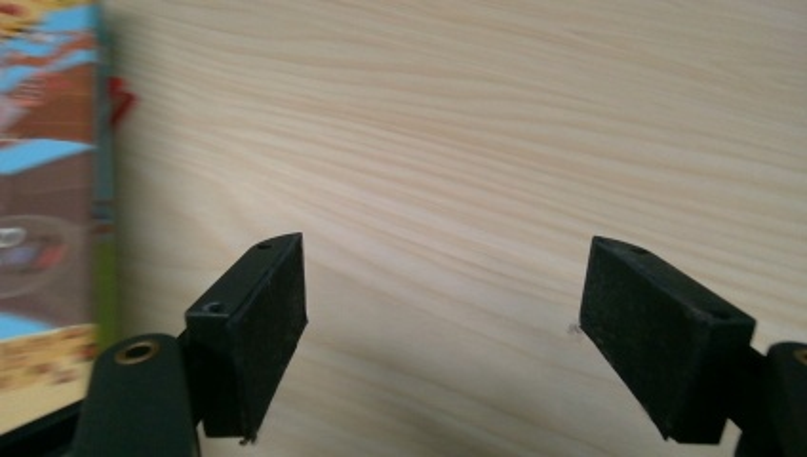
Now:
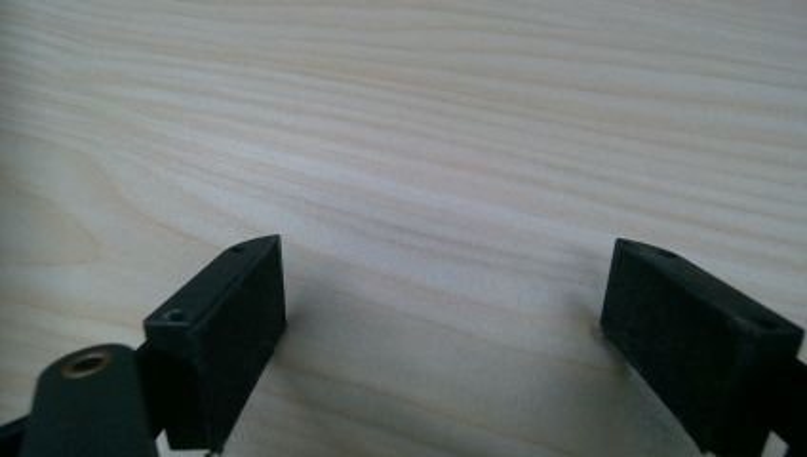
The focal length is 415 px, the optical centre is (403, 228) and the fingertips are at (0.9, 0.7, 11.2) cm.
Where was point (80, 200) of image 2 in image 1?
[218, 220]
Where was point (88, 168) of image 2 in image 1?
[223, 195]
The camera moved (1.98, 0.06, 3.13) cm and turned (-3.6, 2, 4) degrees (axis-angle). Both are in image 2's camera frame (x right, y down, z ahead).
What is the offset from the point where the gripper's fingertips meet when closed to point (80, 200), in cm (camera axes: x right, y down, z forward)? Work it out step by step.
Match in image 1: (218, 220)
Lens distortion: small
Without the rotation = (218, 220) rotated by (3.6, -2, -4) degrees = (199, 207)
Parallax in x = 199 - 80 = 119 px
Pixels from centre = 199 - 403 = -204 px
Depth = (focal length * move right - pixels from centre * move ahead) / parallax = (415 * 1.98 - (-204) * 3.13) / 119 = (821.7 - (-638.52)) / 119 = 1460.22 / 119 = 12.3 cm
Right of the camera = (x - centre x) * depth / focal length = (80 - 403) * 12.3 / 415 = -9.6 cm
Down from the camera = (y - centre y) * depth / focal length = (200 - 228) * 12.3 / 415 = -0.8 cm
Offset = (right, down, depth) - fingertips = (-9.6, -0.8, 12.3) - (0.9, 0.7, 11.2) = (-10.5, -1.5, 1.1) cm
If I closed now, would that point be between the fingertips? no
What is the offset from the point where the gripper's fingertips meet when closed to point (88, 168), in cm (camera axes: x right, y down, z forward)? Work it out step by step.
Match in image 1: (223, 195)
Lens distortion: small
Without the rotation = (223, 195) rotated by (3.6, -2, -4) degrees = (202, 181)
Parallax in x = 202 - 88 = 114 px
Pixels from centre = 202 - 403 = -201 px
Depth = (focal length * move right - pixels from centre * move ahead) / parallax = (415 * 1.98 - (-201) * 3.13) / 114 = (821.7 - (-629.13)) / 114 = 1450.83 / 114 = 12.7 cm
Right of the camera = (x - centre x) * depth / focal length = (88 - 403) * 12.7 / 415 = -9.6 cm
Down from the camera = (y - centre y) * depth / focal length = (168 - 228) * 12.7 / 415 = -1.8 cm
Offset = (right, down, depth) - fingertips = (-9.6, -1.8, 12.7) - (0.9, 0.7, 11.2) = (-10.5, -2.5, 1.5) cm
If I closed now, would that point be between the fingertips? no
